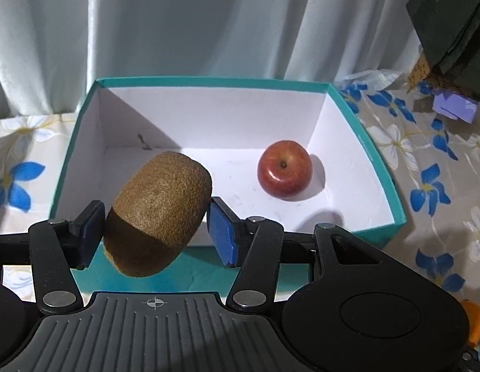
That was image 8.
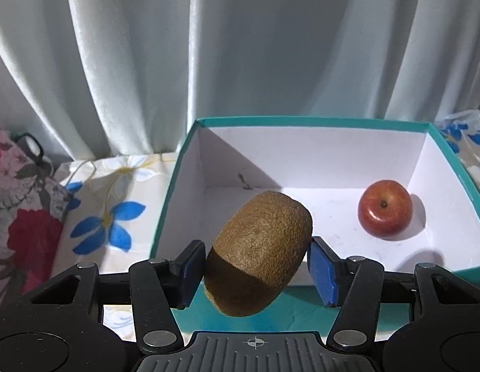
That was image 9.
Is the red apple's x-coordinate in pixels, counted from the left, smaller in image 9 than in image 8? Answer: No.
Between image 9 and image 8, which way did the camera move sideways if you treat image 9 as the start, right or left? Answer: Right.
